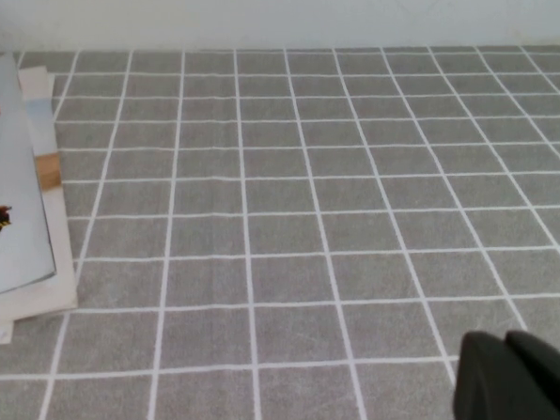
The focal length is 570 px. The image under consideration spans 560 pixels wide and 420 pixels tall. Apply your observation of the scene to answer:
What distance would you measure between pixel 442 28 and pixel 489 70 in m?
0.06

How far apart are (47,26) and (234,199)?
0.24 meters

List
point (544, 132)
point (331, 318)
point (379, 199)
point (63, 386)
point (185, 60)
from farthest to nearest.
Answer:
point (185, 60), point (544, 132), point (379, 199), point (331, 318), point (63, 386)

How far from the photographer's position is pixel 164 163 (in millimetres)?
365

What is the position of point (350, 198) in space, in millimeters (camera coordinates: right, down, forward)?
(43, -7, 345)

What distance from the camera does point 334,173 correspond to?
36.3 cm

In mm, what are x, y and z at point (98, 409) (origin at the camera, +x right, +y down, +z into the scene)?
(-75, 82, 235)

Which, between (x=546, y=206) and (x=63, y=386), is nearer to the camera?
(x=63, y=386)

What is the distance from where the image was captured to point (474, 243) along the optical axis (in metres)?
0.32

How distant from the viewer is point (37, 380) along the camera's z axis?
9.61 inches

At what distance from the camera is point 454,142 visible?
0.40 metres

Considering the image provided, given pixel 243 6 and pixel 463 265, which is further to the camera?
pixel 243 6

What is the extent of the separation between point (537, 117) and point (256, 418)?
1.027 feet

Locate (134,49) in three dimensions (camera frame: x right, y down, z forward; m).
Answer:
(-0.121, -0.133, 0.477)

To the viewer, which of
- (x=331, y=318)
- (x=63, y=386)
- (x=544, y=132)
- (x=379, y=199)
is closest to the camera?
(x=63, y=386)

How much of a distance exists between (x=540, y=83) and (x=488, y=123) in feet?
0.29

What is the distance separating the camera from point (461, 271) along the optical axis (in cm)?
30.4

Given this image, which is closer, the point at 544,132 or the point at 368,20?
the point at 544,132

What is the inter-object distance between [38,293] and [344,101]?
0.844 ft

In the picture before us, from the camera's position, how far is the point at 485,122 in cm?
41.5

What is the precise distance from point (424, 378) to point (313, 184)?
5.59 inches

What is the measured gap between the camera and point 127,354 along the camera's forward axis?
256mm

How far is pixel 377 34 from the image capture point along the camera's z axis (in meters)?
0.49
